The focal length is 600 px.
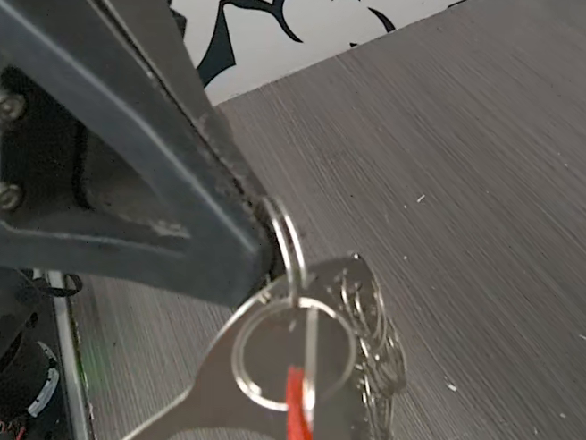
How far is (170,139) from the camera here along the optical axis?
11.1 centimetres

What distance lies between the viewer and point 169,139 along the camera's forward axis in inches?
4.37

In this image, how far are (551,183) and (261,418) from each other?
51.6cm

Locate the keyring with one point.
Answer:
(380, 339)

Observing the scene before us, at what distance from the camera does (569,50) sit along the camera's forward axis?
2.242 feet

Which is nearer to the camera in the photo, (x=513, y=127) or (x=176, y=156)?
(x=176, y=156)

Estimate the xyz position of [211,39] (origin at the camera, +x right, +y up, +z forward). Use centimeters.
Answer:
(-10.4, 21.5, 73.9)

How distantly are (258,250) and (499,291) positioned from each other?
435 millimetres

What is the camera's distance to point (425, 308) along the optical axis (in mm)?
506

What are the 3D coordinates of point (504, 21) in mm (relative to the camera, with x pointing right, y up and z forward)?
(270, 239, 737)

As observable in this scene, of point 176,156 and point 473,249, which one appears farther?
point 473,249

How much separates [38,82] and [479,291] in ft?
1.485

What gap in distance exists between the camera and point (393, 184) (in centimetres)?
59.4

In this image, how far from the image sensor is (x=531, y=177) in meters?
0.576

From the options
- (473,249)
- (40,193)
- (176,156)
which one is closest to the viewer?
(176,156)

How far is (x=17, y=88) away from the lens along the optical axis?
4.61 inches

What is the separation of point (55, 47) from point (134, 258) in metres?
0.041

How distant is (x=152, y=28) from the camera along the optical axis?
126 millimetres
